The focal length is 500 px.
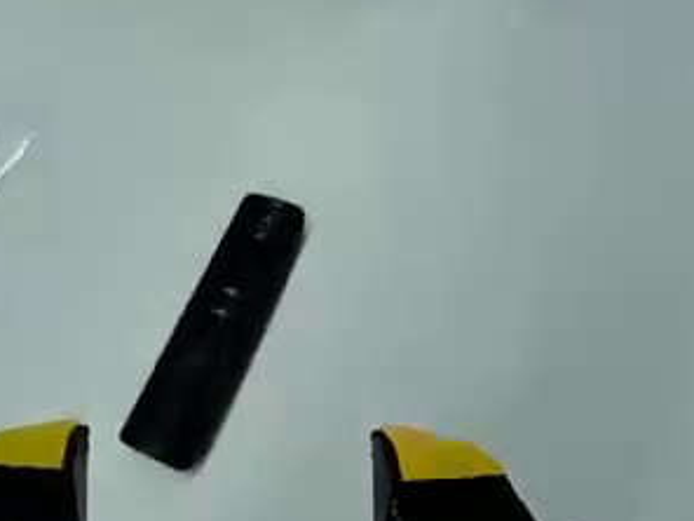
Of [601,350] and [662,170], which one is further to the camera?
[662,170]

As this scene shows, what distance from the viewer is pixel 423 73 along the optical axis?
0.346m

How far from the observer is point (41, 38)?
0.342m

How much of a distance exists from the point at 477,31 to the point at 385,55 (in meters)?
0.094

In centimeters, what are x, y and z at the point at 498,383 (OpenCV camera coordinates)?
(8.0, 6.5, 24.5)

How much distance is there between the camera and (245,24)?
1.180 feet

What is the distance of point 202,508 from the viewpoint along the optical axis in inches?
8.02

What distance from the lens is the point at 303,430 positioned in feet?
0.744

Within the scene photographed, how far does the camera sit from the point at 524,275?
0.275 m

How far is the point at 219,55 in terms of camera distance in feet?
1.119

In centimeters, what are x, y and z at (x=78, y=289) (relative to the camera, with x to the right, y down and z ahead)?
(-14.6, 2.0, 24.6)

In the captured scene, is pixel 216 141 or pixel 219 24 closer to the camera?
pixel 216 141

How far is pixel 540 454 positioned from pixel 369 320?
4.61 inches

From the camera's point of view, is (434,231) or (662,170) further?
(662,170)

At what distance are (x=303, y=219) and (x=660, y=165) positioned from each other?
0.280m

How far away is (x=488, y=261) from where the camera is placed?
278 mm

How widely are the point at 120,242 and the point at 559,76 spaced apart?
35.0cm
